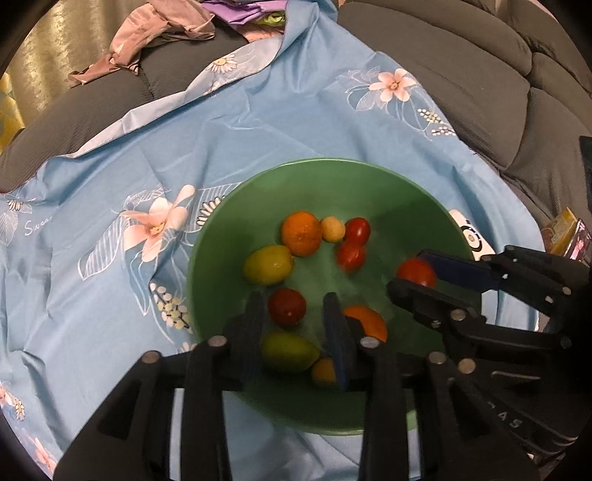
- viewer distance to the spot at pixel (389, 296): 12.0 cm.
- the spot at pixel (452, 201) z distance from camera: 28.5 cm.
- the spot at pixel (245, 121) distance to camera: 35.9 cm.
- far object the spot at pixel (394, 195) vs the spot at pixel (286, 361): The spot at pixel (394, 195).
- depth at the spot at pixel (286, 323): 17.1 cm.
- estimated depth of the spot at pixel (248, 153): 31.1 cm.
